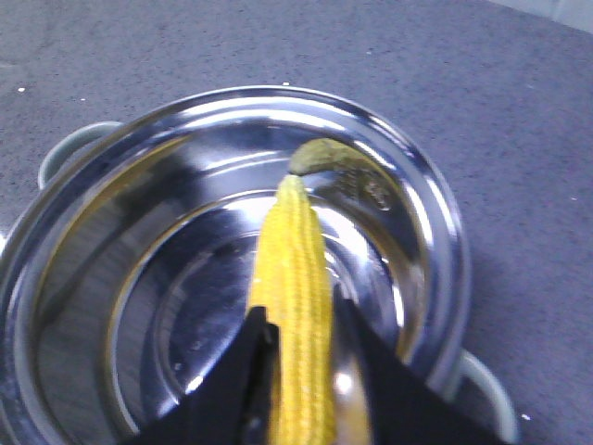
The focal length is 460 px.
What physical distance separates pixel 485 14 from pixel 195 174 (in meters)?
0.385

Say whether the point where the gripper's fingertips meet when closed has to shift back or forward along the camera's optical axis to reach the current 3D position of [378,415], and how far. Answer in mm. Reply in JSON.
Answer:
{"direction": "back", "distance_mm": 32}

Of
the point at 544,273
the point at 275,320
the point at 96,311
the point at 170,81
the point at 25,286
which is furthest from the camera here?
the point at 170,81

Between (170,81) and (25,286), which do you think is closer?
(25,286)

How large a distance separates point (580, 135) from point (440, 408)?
0.408m

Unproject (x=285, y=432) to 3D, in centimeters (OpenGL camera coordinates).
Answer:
(-0.2, -5.0, -10.4)

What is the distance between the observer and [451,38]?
1.591 ft

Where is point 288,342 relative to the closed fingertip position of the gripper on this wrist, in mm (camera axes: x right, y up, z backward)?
(-4, -2, -1)

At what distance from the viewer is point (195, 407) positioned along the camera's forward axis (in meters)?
0.072

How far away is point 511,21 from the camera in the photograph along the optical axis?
487 mm

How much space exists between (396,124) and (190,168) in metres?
0.215

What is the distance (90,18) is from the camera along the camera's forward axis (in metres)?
0.587

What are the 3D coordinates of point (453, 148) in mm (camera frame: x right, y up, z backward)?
(142, 56, -406)

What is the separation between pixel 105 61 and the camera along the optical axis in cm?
53.4

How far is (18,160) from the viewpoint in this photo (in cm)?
46.4

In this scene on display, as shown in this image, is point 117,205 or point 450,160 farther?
point 450,160

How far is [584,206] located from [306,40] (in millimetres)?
321

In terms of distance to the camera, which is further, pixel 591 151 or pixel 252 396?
pixel 591 151

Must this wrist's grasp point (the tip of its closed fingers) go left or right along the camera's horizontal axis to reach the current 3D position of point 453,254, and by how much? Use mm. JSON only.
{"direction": "right", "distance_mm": 67}

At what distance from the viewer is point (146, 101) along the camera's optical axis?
488 mm

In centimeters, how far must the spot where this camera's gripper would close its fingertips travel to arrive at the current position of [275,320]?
1.2

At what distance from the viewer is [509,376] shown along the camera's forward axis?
0.299 meters

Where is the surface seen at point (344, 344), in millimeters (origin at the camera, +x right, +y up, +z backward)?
(12, -32, -110)

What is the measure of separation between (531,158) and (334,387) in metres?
0.350

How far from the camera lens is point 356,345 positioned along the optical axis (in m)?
0.102

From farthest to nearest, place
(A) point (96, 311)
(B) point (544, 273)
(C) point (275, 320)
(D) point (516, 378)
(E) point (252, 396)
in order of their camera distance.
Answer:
(B) point (544, 273) → (D) point (516, 378) → (A) point (96, 311) → (C) point (275, 320) → (E) point (252, 396)

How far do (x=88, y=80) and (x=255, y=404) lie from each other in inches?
20.36
